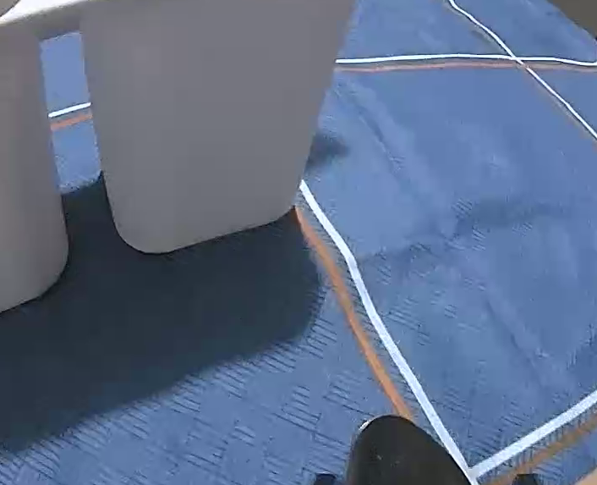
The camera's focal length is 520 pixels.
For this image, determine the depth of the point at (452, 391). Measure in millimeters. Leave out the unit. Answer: 149
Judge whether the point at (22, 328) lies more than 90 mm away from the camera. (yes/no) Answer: yes
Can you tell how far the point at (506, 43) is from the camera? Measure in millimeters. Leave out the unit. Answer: 325
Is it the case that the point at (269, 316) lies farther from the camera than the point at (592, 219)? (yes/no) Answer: no
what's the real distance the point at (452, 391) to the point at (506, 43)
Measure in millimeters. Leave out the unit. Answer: 273
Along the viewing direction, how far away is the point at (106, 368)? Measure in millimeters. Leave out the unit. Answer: 143
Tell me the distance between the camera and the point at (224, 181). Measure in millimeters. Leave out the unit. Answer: 156
